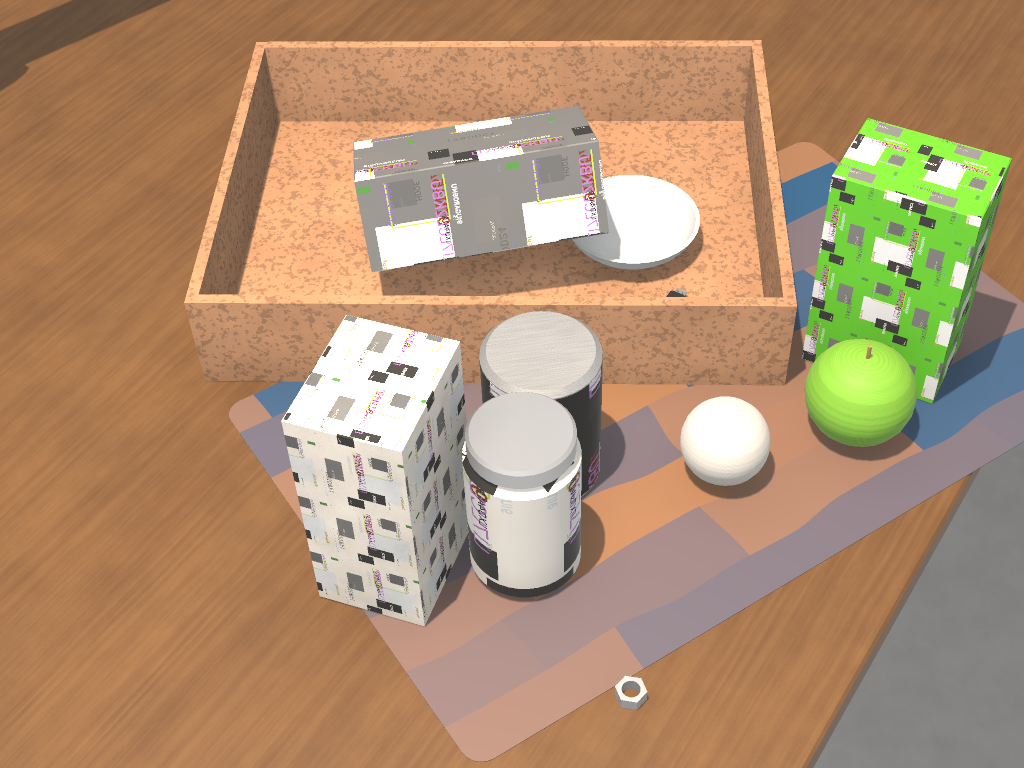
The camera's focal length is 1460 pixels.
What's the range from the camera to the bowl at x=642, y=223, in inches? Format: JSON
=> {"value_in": 43.5}
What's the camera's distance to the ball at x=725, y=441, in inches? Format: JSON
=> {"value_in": 35.4}
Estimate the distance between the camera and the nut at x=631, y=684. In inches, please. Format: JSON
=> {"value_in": 32.9}
